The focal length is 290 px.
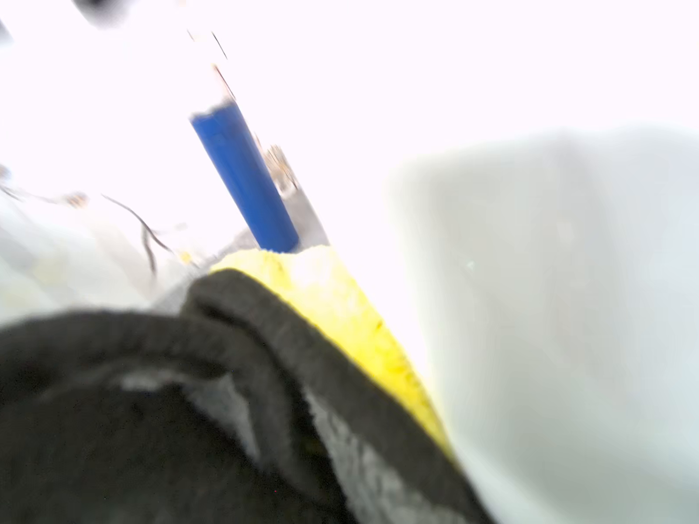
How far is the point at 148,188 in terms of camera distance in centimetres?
50.2

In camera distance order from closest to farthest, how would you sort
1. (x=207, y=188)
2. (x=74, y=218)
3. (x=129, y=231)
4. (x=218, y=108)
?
(x=218, y=108) < (x=74, y=218) < (x=129, y=231) < (x=207, y=188)

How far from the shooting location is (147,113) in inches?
18.70

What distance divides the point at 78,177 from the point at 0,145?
0.083 m

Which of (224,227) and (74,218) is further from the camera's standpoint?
(224,227)

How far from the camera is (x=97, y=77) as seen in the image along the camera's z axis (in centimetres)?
42.0

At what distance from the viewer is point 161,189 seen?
1.692 feet

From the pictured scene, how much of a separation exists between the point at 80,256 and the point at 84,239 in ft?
0.093

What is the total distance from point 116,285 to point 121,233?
0.087 m

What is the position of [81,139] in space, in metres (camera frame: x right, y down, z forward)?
(-0.406, -0.173, 0.426)

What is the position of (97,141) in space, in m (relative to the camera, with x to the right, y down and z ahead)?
(-0.392, -0.175, 0.439)

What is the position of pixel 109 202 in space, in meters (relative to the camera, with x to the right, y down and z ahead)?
(-0.396, -0.092, 0.469)

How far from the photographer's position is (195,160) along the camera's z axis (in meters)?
0.543

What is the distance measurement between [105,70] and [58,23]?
63 millimetres

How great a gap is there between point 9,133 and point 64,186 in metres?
0.079

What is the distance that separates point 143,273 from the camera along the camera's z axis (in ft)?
1.736

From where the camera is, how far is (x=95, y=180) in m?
0.449

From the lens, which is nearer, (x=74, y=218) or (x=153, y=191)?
(x=74, y=218)

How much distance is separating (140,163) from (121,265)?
0.551 feet

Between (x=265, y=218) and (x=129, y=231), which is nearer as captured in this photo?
(x=265, y=218)

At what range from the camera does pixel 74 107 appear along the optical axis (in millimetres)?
411

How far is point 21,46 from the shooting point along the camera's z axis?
1.189 ft

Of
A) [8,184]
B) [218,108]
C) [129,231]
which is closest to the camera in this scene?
[218,108]
